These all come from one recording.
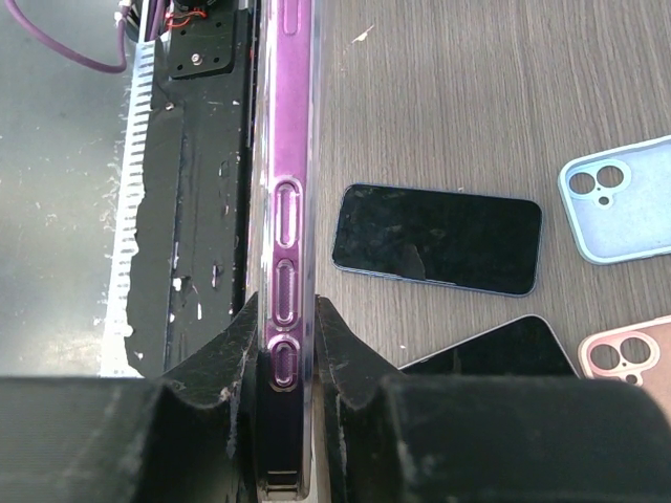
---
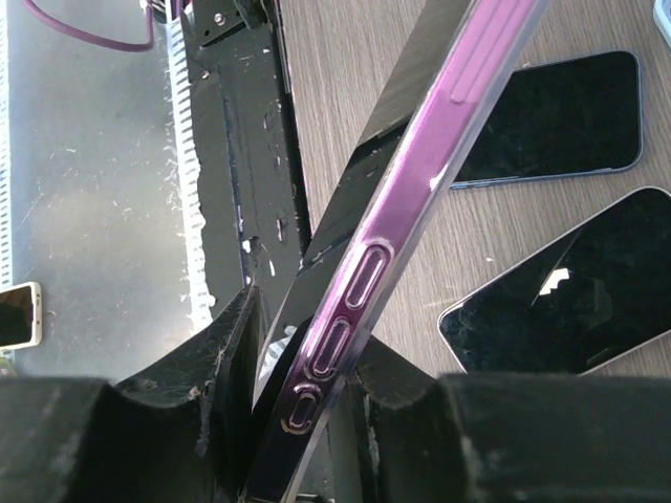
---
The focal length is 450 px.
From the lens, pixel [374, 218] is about 7.8 centimeters away.
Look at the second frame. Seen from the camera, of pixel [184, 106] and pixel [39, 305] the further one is pixel [39, 305].
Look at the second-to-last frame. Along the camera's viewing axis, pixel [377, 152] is 37.5 centimeters out.
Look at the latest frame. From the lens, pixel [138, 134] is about 47.6 centimeters away.
